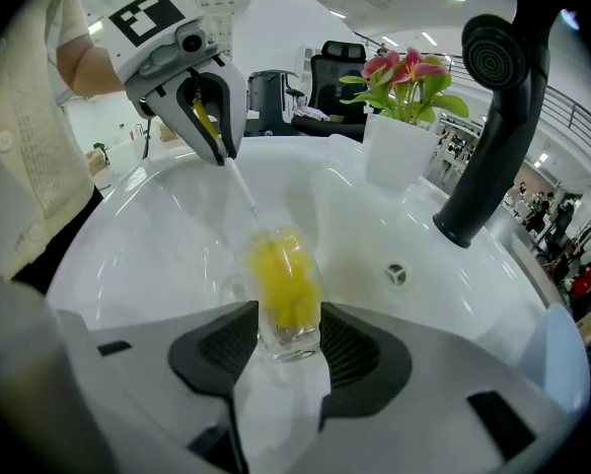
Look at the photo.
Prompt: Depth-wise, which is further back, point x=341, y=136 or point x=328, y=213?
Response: point x=341, y=136

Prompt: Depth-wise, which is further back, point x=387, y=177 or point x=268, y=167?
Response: point x=268, y=167

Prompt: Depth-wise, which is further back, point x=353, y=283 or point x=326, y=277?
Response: point x=326, y=277

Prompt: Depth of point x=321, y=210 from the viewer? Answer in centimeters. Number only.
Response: 20.6

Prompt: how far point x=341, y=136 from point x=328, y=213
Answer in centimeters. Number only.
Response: 22.8

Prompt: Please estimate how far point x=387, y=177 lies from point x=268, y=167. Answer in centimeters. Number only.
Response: 16.2

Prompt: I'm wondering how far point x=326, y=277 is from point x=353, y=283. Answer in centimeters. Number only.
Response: 3.9

